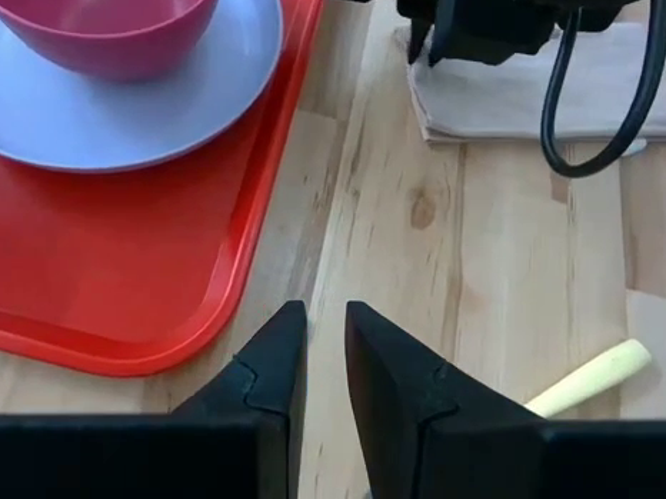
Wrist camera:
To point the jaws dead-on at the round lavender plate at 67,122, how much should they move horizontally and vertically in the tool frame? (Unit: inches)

The in-plane displacement from the gripper axis to the round lavender plate at 67,122 amounts to 6 in left and 1 in up.

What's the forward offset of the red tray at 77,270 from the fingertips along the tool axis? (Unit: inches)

Counting only the direction the gripper points, the red tray at 77,270 is ahead of the jaw tips by 7 in.

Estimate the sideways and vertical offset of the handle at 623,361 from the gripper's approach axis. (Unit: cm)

To line the gripper up with the handle at 623,361 in its own frame, it should move 20 cm right and 11 cm down.

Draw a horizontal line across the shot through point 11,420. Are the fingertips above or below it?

In the shot, the fingertips are above point 11,420.

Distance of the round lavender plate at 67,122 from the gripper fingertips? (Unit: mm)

The round lavender plate at 67,122 is located 281 mm from the end effector's fingertips.

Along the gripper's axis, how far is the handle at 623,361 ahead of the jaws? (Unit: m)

Moving straight along its axis, the tool tip reaches the level of the handle at 623,361 after 0.16 m.

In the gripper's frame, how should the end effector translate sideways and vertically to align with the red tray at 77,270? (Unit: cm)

In the gripper's own frame, pointing the fingers straight at the red tray at 77,270 calls for a shift of 14 cm left and 6 cm down.

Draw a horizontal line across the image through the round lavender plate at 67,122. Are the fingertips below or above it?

In the image, the fingertips are below the round lavender plate at 67,122.

